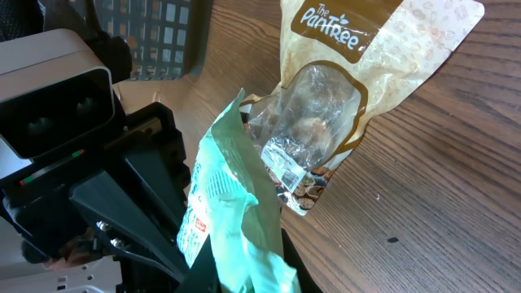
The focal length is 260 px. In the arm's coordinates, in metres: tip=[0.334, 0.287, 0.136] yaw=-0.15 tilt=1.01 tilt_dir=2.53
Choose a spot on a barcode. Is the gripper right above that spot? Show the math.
Barcode: pixel (290, 177)
Going straight down, the gripper lands at: (435, 193)
Gap right in the picture: about -0.121 m
Gap up in the picture: about -0.004 m
Picture right, in the arm's axes = (cos(yaw), sin(yaw)) = (cos(-0.15), sin(-0.15)) = (0.989, -0.149)
Picture up, in the arm's axes = (-sin(yaw), cos(yaw)) = (0.149, 0.989)
Move = gap right * picture right + gap up * picture up = -0.121 * (0.989, -0.149) + (-0.004) * (0.149, 0.989) = (-0.120, 0.014) m
Target = tip + move = (0.334, 0.287) + (-0.120, 0.014) = (0.214, 0.301) m
Distance to move = sqrt((-0.120)^2 + 0.014^2) = 0.121 m
Lined up (within 0.02 m)? 0.121 >= 0.02, so no
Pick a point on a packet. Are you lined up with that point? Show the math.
Packet: pixel (366, 47)
Going straight down, the gripper lands at: (435, 193)
Gap right in the picture: about -0.037 m
Gap up in the picture: about 0.102 m
Picture right, in the arm's axes = (cos(yaw), sin(yaw)) = (cos(-0.15), sin(-0.15)) = (0.989, -0.149)
Picture up, in the arm's axes = (-sin(yaw), cos(yaw)) = (0.149, 0.989)
Move = gap right * picture right + gap up * picture up = -0.037 * (0.989, -0.149) + 0.102 * (0.149, 0.989) = (-0.021, 0.106) m
Target = tip + move = (0.334, 0.287) + (-0.021, 0.106) = (0.313, 0.393) m
Distance to move = sqrt((-0.021)^2 + 0.106^2) = 0.108 m
Lined up (within 0.02 m)? 0.108 >= 0.02, so no
